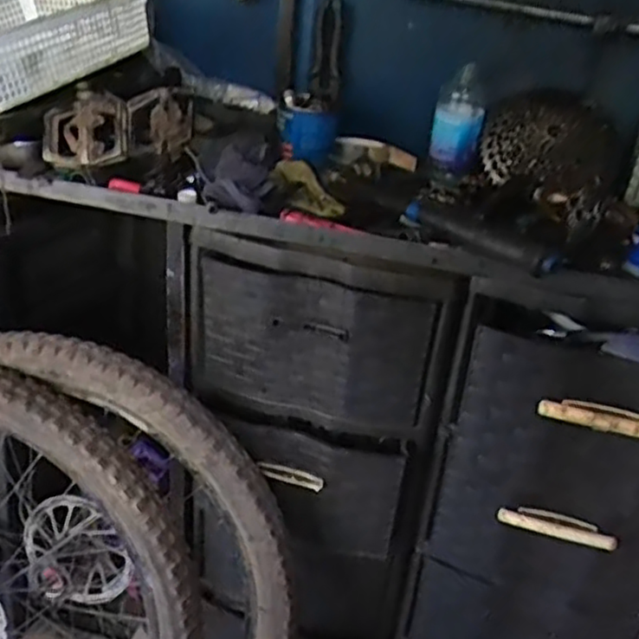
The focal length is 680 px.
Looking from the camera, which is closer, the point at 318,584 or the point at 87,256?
the point at 318,584

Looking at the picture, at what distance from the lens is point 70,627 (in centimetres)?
95.7

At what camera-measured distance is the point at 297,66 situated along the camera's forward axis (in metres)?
1.136

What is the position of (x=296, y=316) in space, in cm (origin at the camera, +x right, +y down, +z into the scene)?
(-2.9, -0.4, 85.5)

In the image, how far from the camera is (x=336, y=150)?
3.385 feet

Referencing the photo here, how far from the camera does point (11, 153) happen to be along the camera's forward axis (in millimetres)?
882

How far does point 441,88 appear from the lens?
3.534ft

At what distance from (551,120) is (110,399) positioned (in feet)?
2.503

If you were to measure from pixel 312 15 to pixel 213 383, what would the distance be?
0.611 meters

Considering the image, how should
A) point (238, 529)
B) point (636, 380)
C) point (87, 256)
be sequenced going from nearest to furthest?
point (636, 380)
point (238, 529)
point (87, 256)

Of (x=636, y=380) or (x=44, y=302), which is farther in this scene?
(x=44, y=302)

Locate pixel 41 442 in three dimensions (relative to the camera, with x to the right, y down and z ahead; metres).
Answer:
(-0.333, 0.148, 0.817)

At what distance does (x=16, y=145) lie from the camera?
2.902 feet

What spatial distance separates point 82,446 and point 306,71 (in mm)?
699

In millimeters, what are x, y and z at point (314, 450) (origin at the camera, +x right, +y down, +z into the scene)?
(-6, 171, 891)

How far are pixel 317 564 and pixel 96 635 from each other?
327 millimetres

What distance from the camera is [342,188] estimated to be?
2.885 feet

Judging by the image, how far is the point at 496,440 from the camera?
0.773 meters

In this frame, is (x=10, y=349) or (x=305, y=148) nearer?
(x=10, y=349)

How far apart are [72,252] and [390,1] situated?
782 millimetres

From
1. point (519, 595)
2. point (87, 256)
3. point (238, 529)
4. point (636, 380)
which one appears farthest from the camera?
point (87, 256)

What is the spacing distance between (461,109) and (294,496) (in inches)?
25.51

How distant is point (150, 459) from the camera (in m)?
1.201
